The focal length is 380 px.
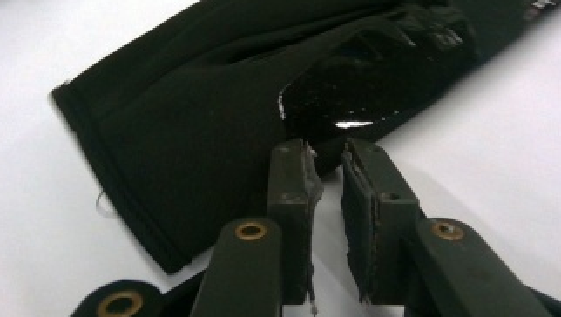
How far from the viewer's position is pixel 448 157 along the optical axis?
11.8 cm

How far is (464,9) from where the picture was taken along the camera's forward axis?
123mm

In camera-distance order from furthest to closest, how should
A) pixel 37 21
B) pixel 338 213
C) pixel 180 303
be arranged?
pixel 37 21
pixel 338 213
pixel 180 303

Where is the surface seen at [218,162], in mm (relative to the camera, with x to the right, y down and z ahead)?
(-17, 1, 107)

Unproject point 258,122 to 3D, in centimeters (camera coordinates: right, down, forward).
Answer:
(-0.6, -1.0, 11.1)

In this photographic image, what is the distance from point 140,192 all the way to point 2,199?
0.066 meters

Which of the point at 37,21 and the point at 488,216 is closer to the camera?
the point at 488,216

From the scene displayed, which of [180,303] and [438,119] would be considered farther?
[438,119]

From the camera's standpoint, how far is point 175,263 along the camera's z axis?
0.319ft

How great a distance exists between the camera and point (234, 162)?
0.349 ft

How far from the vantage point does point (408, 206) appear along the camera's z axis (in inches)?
2.80

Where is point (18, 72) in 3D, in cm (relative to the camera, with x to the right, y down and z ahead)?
(-11.2, -3.7, 16.4)

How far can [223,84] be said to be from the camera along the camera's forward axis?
4.70 inches

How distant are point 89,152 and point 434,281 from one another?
10.6 centimetres

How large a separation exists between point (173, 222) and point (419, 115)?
0.248 ft

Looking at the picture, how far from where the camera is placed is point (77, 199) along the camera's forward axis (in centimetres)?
12.4

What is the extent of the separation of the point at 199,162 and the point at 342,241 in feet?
0.147

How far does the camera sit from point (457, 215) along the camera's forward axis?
11.0 cm

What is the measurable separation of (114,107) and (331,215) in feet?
0.271

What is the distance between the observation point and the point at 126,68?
0.142 metres

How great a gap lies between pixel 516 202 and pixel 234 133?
86mm

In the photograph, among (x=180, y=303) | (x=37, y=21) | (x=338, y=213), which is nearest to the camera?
(x=180, y=303)

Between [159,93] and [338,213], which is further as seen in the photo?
[159,93]
